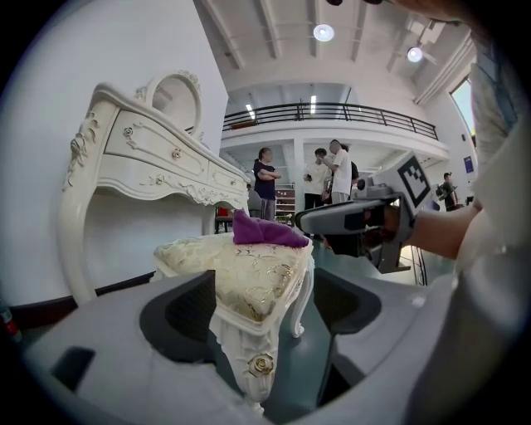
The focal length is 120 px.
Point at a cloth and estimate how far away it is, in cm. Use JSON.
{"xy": [266, 232], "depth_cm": 23.0}
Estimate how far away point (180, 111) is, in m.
0.697
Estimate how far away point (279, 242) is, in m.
0.230
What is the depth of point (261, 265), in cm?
13.8
